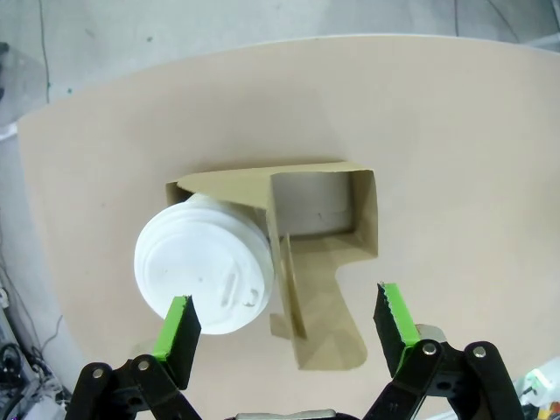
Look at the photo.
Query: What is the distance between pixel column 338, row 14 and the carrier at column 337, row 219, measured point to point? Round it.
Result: 113 cm
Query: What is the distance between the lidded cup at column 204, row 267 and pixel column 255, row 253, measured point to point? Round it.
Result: 3 cm
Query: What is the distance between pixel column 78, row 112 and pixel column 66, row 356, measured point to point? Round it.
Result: 164 cm
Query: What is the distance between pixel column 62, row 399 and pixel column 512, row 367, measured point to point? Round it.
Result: 211 cm
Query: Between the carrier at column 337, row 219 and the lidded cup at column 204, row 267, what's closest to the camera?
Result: The lidded cup
